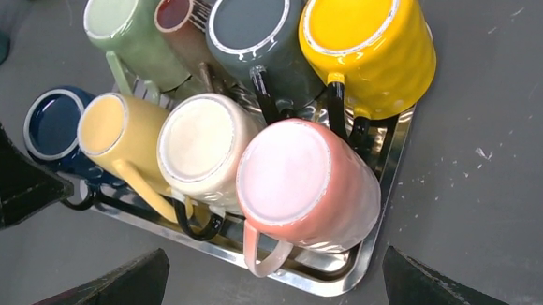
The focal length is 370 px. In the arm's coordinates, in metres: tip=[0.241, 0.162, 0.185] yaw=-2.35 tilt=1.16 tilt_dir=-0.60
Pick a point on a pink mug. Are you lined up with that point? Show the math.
Pink mug: at (308, 194)
Where the gripper would land, going straight down: (355, 279)
Gap right in the picture ≈ -0.009 m
Gap up in the picture ≈ 0.047 m
Picture right, in the arm's axes = (cos(yaw), sin(yaw)) = (cos(-2.35), sin(-2.35)) = (-0.703, -0.711)
Picture up, in the arm's axes = (-sin(yaw), cos(yaw)) = (0.711, -0.703)
Move = gap right · picture right + gap up · picture up = -0.009 · (-0.703, -0.711) + 0.047 · (0.711, -0.703) = (0.040, -0.027) m
Goal = tip + move = (0.241, 0.162) + (0.040, -0.027) = (0.281, 0.135) m
Distance to move = √(0.040² + (-0.027)²) = 0.048 m
Lined up (within 0.02 m)? 0.048 ≥ 0.02, so no
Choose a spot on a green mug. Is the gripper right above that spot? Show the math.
Green mug: at (119, 25)
Where the gripper would land, going straight down: (355, 279)
Gap right in the picture ≈ -0.190 m
Gap up in the picture ≈ 0.229 m
Picture right, in the arm's axes = (cos(yaw), sin(yaw)) = (cos(-2.35), sin(-2.35)) = (-0.703, -0.711)
Picture up, in the arm's axes = (-sin(yaw), cos(yaw)) = (0.711, -0.703)
Move = gap right · picture right + gap up · picture up = -0.190 · (-0.703, -0.711) + 0.229 · (0.711, -0.703) = (0.296, -0.026) m
Goal = tip + move = (0.241, 0.162) + (0.296, -0.026) = (0.537, 0.136) m
Distance to move = √(0.296² + (-0.026)²) = 0.297 m
Lined up (within 0.02 m)? 0.297 ≥ 0.02, so no
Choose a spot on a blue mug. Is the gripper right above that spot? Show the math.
Blue mug: at (54, 114)
Where the gripper would land, going straight down: (355, 279)
Gap right in the picture ≈ -0.263 m
Gap up in the picture ≈ 0.155 m
Picture right, in the arm's axes = (cos(yaw), sin(yaw)) = (cos(-2.35), sin(-2.35)) = (-0.703, -0.711)
Picture up, in the arm's axes = (-sin(yaw), cos(yaw)) = (0.711, -0.703)
Move = gap right · picture right + gap up · picture up = -0.263 · (-0.703, -0.711) + 0.155 · (0.711, -0.703) = (0.295, 0.078) m
Goal = tip + move = (0.241, 0.162) + (0.295, 0.078) = (0.536, 0.240) m
Distance to move = √(0.295² + 0.078²) = 0.305 m
Lined up (within 0.02 m)? 0.305 ≥ 0.02, so no
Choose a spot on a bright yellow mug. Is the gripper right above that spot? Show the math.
Bright yellow mug: at (364, 33)
Where the gripper would land, going straight down: (355, 279)
Gap right in the picture ≈ 0.032 m
Gap up in the picture ≈ 0.154 m
Picture right, in the arm's axes = (cos(yaw), sin(yaw)) = (cos(-2.35), sin(-2.35)) = (-0.703, -0.711)
Picture up, in the arm's axes = (-sin(yaw), cos(yaw)) = (0.711, -0.703)
Move = gap right · picture right + gap up · picture up = 0.032 · (-0.703, -0.711) + 0.154 · (0.711, -0.703) = (0.087, -0.131) m
Goal = tip + move = (0.241, 0.162) + (0.087, -0.131) = (0.328, 0.031) m
Distance to move = √(0.087² + (-0.131)²) = 0.157 m
Lined up (within 0.02 m)? 0.157 ≥ 0.02, so no
